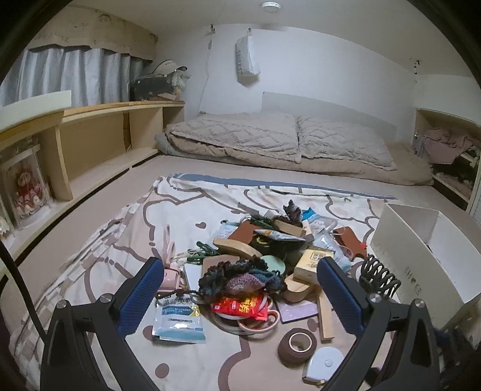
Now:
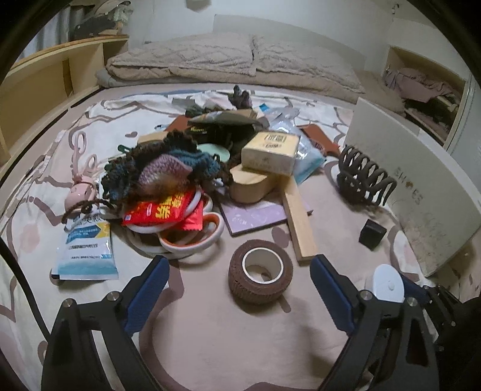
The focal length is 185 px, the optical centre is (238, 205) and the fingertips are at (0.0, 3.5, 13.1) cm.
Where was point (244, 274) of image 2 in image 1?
[289, 346]
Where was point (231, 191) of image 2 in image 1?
[284, 294]
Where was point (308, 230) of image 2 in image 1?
[330, 321]
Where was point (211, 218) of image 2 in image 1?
[272, 313]
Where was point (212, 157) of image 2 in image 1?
[276, 273]
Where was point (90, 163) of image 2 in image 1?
[170, 248]
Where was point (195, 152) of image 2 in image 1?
[266, 270]
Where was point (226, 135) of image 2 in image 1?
[282, 247]
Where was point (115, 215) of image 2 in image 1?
[203, 301]
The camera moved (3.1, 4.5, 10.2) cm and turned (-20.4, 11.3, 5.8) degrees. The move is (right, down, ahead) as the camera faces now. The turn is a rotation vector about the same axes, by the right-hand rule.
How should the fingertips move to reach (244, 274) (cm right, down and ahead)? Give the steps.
In image 1: (289, 346)
Lens distortion: too large to triangulate
Estimated depth ≈ 11.6 cm
Right of the camera ≈ 0.4 cm
Down from the camera ≈ 4.5 cm
Offset = (right, down, depth) - fingertips = (0.4, 4.5, 11.6) - (0.0, 3.5, 13.1) = (0.4, 1.0, -1.5) cm
Between the fingers? yes
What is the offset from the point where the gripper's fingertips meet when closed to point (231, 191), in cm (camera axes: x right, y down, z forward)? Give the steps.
In image 1: (284, 294)
Lens distortion: too large to triangulate
Estimated depth ≈ 18.5 cm
Right of the camera = (x - centre x) × depth / focal length = (231 - 238) × 18.5 / 185 = -0.7 cm
Down from the camera = (y - centre y) × depth / focal length = (191 - 205) × 18.5 / 185 = -1.4 cm
Offset = (right, down, depth) - fingertips = (-0.7, -1.4, 18.5) - (0.0, 3.5, 13.1) = (-0.7, -4.9, 5.4) cm
Between the fingers? no
